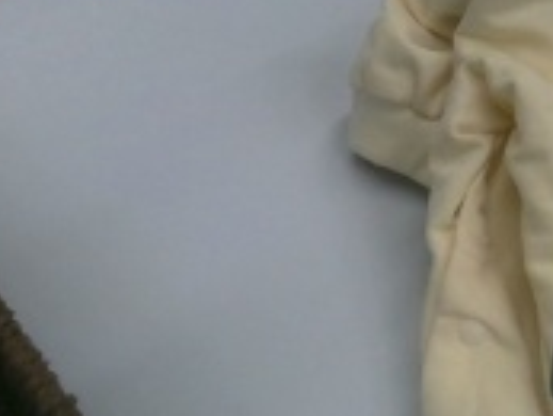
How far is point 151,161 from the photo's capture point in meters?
0.320

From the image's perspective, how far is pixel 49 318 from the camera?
0.840 ft

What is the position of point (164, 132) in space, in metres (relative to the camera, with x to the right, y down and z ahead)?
(-0.055, -0.036, 0.333)

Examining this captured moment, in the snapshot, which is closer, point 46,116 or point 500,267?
point 500,267

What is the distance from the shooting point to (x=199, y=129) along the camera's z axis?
338mm

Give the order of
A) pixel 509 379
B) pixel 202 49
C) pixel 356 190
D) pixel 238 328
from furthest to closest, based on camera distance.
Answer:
pixel 202 49, pixel 356 190, pixel 238 328, pixel 509 379

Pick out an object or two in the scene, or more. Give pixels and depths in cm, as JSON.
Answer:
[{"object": "crumpled cream cloth", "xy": [541, 123], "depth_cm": 25.1}]

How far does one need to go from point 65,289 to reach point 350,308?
0.112 m

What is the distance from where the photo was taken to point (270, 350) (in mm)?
259

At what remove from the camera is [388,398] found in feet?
0.823

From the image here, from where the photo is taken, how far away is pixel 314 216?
0.306 m

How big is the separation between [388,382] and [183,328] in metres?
0.077

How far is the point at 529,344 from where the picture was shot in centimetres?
24.5

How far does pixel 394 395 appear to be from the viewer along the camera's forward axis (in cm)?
25.2

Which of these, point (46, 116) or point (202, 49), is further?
point (202, 49)

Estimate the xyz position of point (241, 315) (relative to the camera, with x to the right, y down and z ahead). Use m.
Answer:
(-0.014, 0.041, 0.267)

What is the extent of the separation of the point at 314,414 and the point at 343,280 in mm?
61

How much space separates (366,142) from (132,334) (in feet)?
0.448
